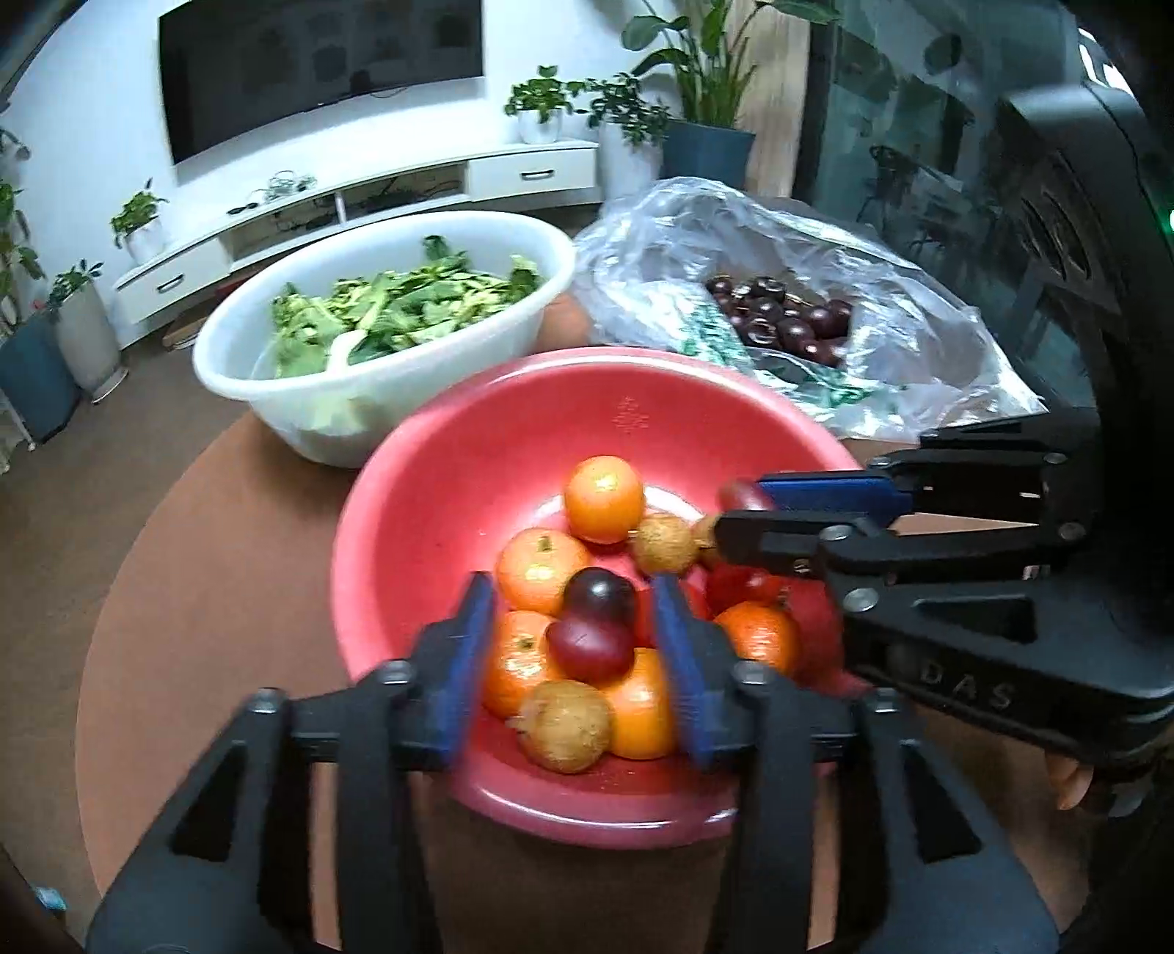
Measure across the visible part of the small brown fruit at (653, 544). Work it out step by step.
Real size ≈ 2.6 cm
Edge pixels: (631, 545), (695, 543)
Size in the image = sqrt((695 - 631)^2 + (545 - 543)^2) = 64 px
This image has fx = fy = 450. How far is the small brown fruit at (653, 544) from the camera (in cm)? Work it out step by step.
Distance from the camera = focal length * real size / size in the image = 450 * 2.6 / 64 = 18.3 cm
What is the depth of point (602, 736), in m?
0.11
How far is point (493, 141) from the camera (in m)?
1.57
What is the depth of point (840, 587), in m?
0.08
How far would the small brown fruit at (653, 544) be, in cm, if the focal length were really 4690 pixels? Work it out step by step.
Distance from the camera = focal length * real size / size in the image = 4690 * 2.6 / 64 = 190.5 cm
